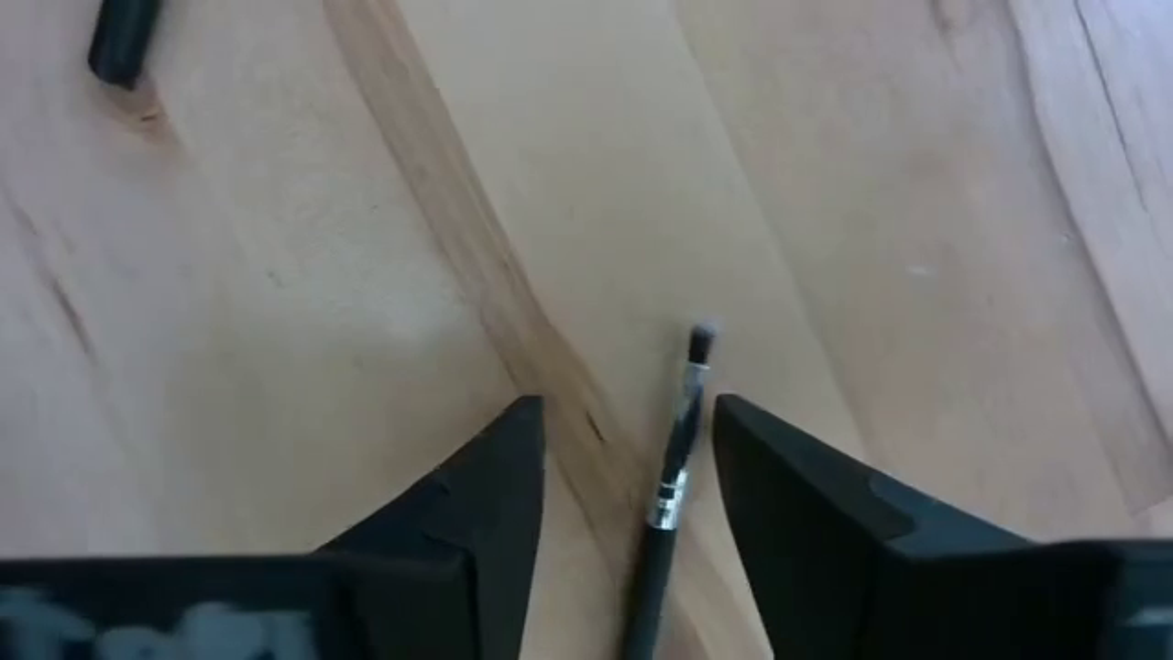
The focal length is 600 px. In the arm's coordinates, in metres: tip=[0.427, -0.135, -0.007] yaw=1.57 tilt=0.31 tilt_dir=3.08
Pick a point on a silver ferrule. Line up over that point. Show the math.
Silver ferrule: pixel (666, 510)
Spot straight below the gripper: (639, 425)
Error right in the image: about 0.005 m
Error up in the image: about -0.016 m
Image right, in the arm's axes = (cos(yaw), sin(yaw)) = (cos(1.57), sin(1.57)) = (0.001, 1.000)
Image up, in the arm's axes = (-sin(yaw), cos(yaw)) = (-1.000, 0.001)
Move = error right * image right + error up * image up = 0.005 * (0.001, 1.000) + (-0.016) * (-1.000, 0.001) = (0.016, 0.005) m
New position = tip + move = (0.427, -0.135) + (0.016, 0.005) = (0.443, -0.130) m
Distance to move = sqrt(0.016^2 + 0.005^2) = 0.017 m
Lined up already (within 0.02 m)? 0.017 < 0.02, so yes
